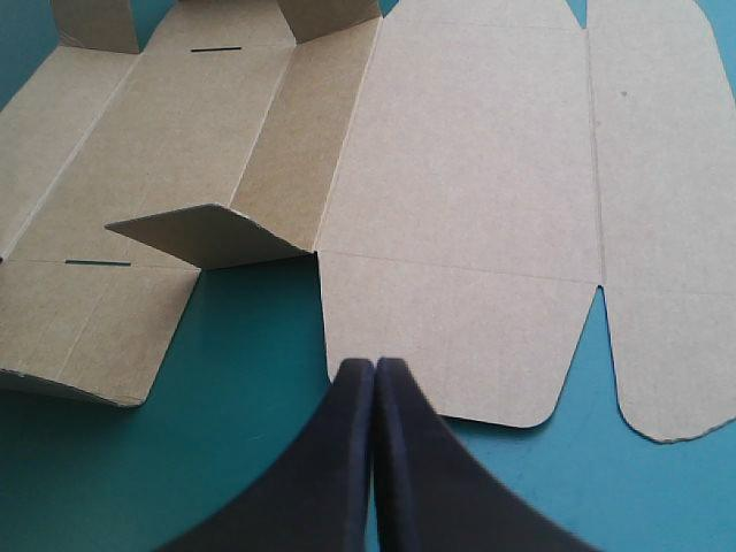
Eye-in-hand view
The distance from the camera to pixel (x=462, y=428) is 31.4cm.
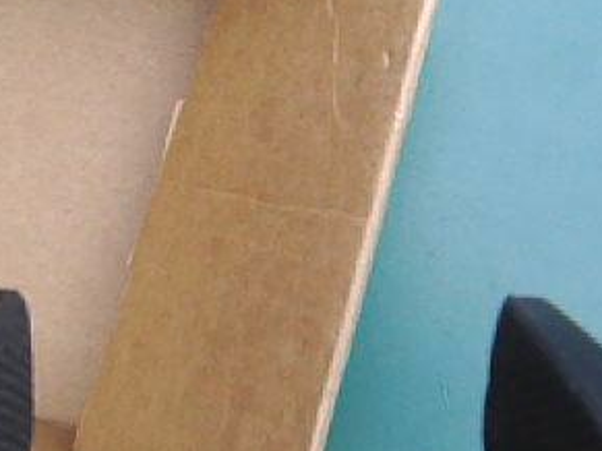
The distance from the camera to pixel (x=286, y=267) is 27.0cm.
